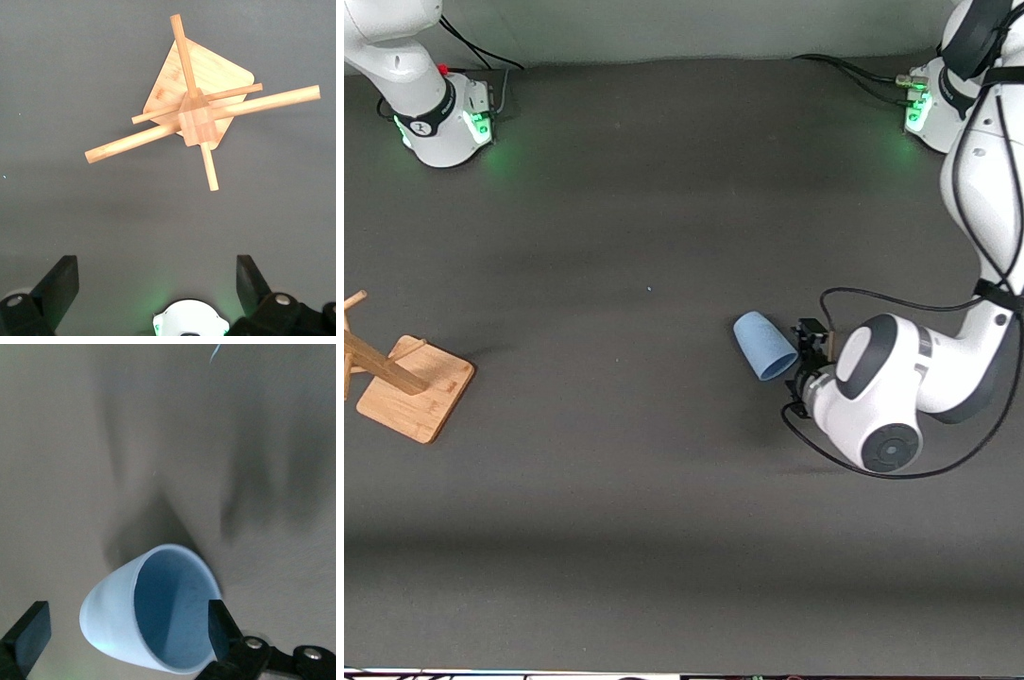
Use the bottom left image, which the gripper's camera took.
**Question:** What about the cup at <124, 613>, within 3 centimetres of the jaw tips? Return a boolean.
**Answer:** True

